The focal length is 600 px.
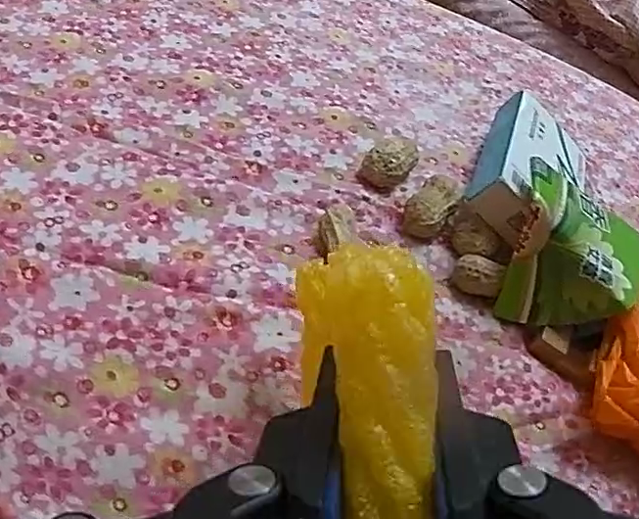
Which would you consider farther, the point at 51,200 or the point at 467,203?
the point at 467,203

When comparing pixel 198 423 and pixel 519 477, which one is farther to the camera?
pixel 198 423

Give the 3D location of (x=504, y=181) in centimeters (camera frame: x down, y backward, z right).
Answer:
(-2.9, -21.6, 6.9)

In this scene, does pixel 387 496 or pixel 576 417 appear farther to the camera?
pixel 576 417

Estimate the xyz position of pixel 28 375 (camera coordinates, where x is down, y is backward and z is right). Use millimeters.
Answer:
(32, -146, -78)

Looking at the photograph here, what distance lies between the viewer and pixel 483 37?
1.171ft

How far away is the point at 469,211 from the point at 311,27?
136mm

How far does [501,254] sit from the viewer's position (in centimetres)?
22.5

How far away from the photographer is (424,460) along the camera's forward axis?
3.40 inches

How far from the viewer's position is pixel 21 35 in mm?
219

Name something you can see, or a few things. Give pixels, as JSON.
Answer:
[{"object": "yellow foam net", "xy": [380, 426]}]

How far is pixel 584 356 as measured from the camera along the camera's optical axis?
0.21 m

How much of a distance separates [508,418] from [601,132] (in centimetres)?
22.9

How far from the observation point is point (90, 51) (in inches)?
8.96

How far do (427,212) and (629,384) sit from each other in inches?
3.83

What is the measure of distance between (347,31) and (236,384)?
210mm

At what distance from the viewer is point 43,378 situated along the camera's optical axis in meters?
0.15

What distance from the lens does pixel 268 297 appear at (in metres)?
0.19
